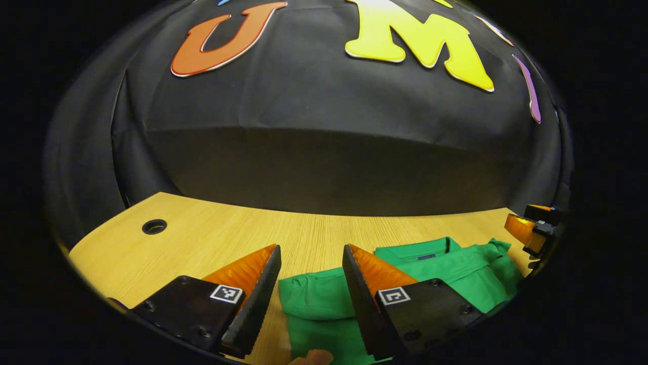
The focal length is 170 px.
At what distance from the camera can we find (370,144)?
0.200 meters

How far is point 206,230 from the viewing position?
7.96 inches

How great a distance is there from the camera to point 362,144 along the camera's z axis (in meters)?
0.201

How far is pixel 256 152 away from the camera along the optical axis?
20.8cm

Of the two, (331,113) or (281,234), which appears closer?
(331,113)

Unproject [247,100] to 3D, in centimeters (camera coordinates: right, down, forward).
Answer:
(-10.4, -13.3, 17.7)

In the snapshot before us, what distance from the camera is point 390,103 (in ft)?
0.578

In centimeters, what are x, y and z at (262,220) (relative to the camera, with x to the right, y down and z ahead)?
(-10.0, 6.5, 25.1)

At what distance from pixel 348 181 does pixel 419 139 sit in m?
0.129

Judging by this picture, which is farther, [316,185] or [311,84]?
[316,185]

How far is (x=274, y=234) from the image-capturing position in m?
0.227

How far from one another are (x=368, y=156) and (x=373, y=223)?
0.137m

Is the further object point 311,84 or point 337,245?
point 337,245

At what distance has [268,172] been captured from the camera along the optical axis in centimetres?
23.0

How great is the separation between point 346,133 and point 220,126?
17.8 cm

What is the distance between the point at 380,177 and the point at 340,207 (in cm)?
8.8

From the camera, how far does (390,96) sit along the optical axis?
0.173m
